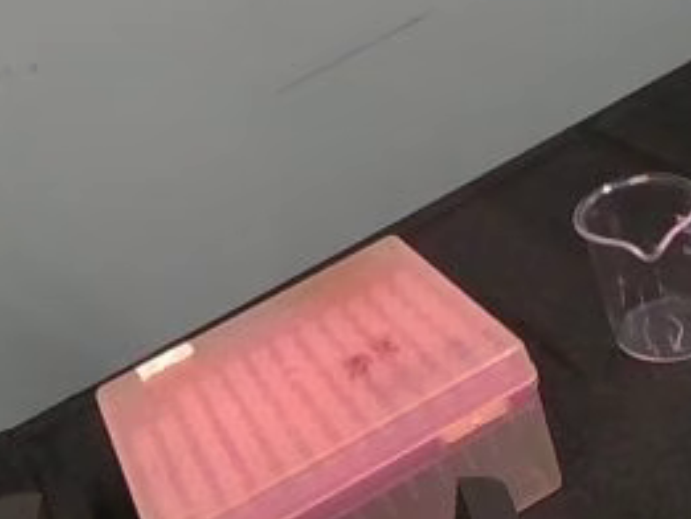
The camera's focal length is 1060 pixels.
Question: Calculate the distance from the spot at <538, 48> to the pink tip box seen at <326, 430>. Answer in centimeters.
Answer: The actual distance between the spot at <538, 48> and the pink tip box seen at <326, 430> is close to 52.2 cm.

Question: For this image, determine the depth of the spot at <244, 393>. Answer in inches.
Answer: From the lens, the spot at <244, 393> is about 13.1 in away.

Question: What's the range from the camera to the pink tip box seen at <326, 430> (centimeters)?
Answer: The z-distance from the camera to the pink tip box seen at <326, 430> is 30.3 cm.

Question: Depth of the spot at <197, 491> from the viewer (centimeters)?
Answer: The spot at <197, 491> lies at roughly 29.8 cm from the camera.

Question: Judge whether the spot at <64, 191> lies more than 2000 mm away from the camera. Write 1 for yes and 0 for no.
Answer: 0

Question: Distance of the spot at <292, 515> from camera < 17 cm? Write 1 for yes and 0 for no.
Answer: 0

